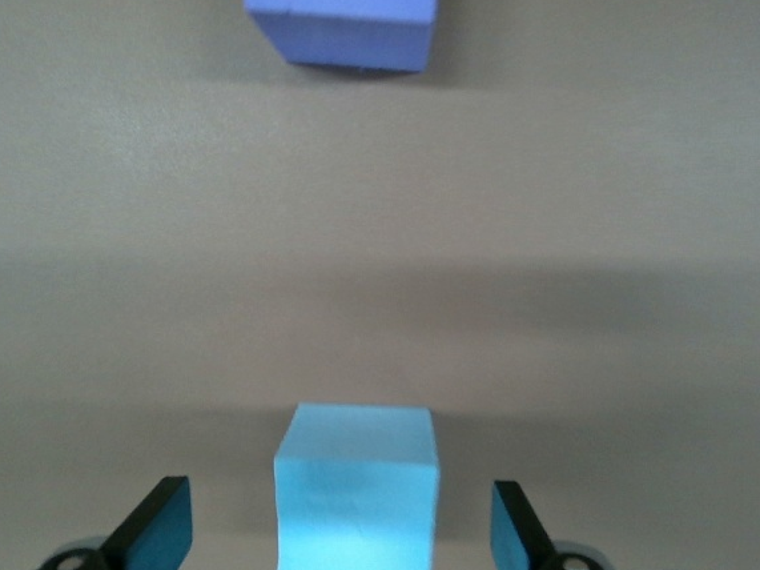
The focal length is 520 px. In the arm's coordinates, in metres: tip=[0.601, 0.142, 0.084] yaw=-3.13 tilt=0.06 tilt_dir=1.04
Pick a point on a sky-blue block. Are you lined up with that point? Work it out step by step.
Sky-blue block: at (354, 468)
Going straight down, the gripper lands at: (354, 440)
Offset right in the image ≈ 0.001 m
Offset up in the image ≈ -0.006 m
Image right, in the arm's axes = (cos(yaw), sin(yaw)) = (cos(-3.13), sin(-3.13)) = (-1.000, -0.012)
Image up, in the arm's axes = (-sin(yaw), cos(yaw)) = (0.012, -1.000)
Move = offset right × image right + offset up × image up = 0.001 × (-1.000, -0.012) + (-0.006) × (0.012, -1.000) = (-0.001, 0.006) m
Target = tip + move = (0.601, 0.142) + (-0.001, 0.006) = (0.600, 0.148) m
Length of the move = √((-0.001)² + 0.006²) = 0.006 m
Lined up (within 0.02 m)? 0.006 < 0.02, so yes
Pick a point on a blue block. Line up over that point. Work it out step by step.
Blue block: at (374, 25)
Going straight down, the gripper lands at: (354, 440)
Offset right in the image ≈ 0.011 m
Offset up in the image ≈ 0.147 m
Image right, in the arm's axes = (cos(yaw), sin(yaw)) = (cos(-3.13), sin(-3.13)) = (-1.000, -0.012)
Image up, in the arm's axes = (-sin(yaw), cos(yaw)) = (0.012, -1.000)
Move = offset right × image right + offset up × image up = 0.011 × (-1.000, -0.012) + 0.147 × (0.012, -1.000) = (-0.009, -0.147) m
Target = tip + move = (0.601, 0.142) + (-0.009, -0.147) = (0.592, -0.005) m
Length of the move = √((-0.009)² + (-0.147)²) = 0.147 m
Lined up before moving (within 0.02 m)? 0.147 ≥ 0.02, so no
